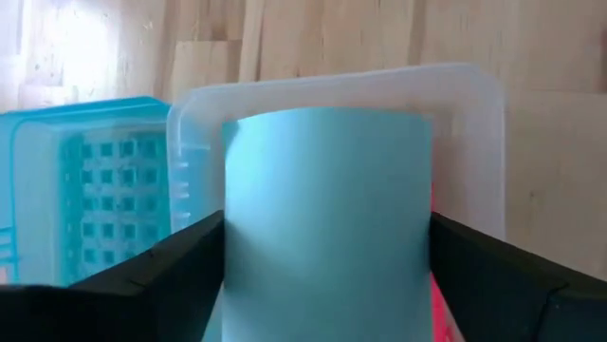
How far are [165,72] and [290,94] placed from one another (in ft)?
0.285

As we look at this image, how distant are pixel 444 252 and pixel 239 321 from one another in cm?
6.4

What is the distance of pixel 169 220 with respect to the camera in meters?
0.183

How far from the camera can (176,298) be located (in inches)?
2.66

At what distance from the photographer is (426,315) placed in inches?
3.61

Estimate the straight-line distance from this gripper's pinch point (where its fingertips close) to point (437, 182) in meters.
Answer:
0.062

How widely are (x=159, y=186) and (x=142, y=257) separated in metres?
0.126

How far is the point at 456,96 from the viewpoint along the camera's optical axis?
5.45 inches

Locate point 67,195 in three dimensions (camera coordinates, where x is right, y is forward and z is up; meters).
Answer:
(-0.162, 0.208, -0.015)

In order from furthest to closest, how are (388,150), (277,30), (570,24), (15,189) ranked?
(15,189), (277,30), (570,24), (388,150)

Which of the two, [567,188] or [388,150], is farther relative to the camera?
[567,188]

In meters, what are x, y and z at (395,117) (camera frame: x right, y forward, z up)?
(0.024, 0.083, 0.015)

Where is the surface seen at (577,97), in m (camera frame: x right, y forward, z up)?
(0.112, 0.125, 0.031)

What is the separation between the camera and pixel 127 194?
19.2 cm

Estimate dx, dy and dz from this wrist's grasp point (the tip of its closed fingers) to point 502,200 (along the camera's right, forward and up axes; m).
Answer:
(0.076, 0.025, 0.007)

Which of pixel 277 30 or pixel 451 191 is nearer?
pixel 451 191

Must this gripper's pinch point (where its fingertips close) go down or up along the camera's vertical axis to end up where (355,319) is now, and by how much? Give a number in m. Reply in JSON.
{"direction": "down", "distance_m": 0.019}

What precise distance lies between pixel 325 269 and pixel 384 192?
26mm

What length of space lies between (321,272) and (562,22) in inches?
5.60

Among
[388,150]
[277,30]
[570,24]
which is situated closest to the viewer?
[388,150]

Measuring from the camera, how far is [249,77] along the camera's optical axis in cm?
16.8

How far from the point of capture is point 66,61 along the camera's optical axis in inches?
8.22

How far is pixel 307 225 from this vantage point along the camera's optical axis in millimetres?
80

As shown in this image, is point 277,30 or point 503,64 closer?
point 503,64

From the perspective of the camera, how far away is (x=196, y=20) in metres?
0.177

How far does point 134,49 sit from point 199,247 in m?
0.169

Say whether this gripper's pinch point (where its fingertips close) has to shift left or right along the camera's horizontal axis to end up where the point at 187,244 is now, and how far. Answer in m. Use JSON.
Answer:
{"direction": "left", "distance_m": 0.040}
